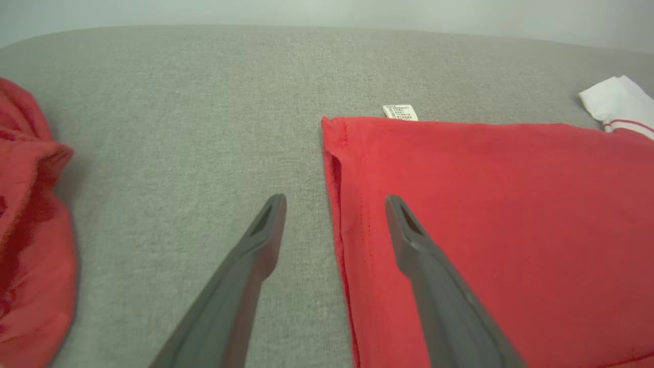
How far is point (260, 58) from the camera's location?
0.230 m

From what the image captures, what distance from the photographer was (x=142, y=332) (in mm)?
120

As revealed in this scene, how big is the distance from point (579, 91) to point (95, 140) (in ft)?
1.515

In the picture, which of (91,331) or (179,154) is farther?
(179,154)

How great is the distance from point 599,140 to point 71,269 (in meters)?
0.403

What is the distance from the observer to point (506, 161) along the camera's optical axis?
0.191 meters

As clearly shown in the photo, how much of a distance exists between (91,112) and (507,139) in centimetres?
33.4

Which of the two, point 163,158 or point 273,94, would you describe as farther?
point 273,94

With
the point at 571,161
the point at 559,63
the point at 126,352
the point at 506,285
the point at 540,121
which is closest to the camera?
the point at 126,352

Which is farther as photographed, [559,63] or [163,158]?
[559,63]

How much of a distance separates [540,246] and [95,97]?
35.2cm

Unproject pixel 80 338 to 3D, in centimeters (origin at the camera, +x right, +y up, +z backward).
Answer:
(-12.6, -7.3, -11.6)

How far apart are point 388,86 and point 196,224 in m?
0.193

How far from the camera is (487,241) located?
159mm

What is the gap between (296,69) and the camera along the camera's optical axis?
0.224m

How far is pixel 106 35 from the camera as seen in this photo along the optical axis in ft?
0.800

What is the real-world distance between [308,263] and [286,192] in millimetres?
48

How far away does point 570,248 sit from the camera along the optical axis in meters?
0.161

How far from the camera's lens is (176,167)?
0.163m

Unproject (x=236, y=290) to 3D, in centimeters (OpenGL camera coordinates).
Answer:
(-2.4, -2.6, -6.5)

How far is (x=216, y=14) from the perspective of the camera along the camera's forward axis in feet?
1.282

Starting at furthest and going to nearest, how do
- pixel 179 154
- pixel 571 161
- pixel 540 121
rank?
pixel 540 121, pixel 571 161, pixel 179 154

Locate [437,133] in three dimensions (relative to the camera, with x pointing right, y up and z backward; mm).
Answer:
(86, 48, -194)
